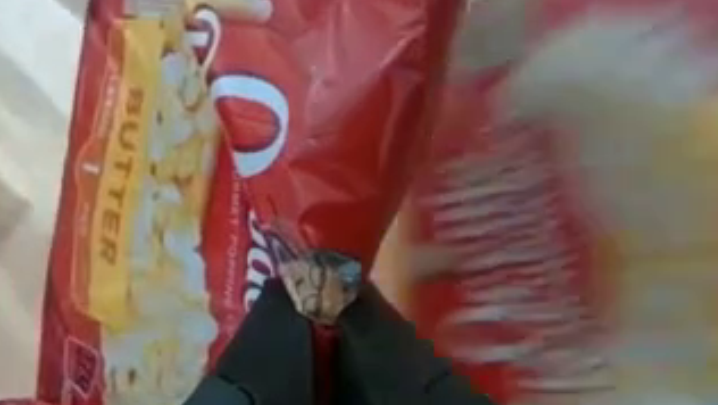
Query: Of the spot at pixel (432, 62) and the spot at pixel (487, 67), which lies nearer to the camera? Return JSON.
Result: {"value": "spot at pixel (432, 62)"}
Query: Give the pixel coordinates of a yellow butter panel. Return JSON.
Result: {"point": [114, 180]}
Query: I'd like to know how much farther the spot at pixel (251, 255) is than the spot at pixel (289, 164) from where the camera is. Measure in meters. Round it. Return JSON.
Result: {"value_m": 0.03}
